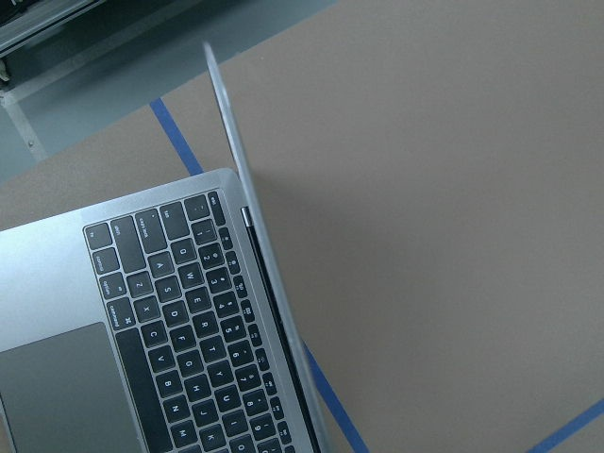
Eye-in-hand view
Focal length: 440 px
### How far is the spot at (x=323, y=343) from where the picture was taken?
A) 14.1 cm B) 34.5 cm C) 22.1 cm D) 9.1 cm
B) 34.5 cm

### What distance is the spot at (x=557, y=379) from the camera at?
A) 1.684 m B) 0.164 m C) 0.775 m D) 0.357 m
D) 0.357 m

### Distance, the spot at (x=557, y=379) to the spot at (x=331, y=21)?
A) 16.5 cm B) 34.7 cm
B) 34.7 cm

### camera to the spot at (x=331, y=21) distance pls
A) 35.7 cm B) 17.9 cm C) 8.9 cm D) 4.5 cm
A) 35.7 cm

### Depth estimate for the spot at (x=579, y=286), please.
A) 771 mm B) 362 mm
B) 362 mm

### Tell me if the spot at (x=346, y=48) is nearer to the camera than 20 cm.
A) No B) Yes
A) No

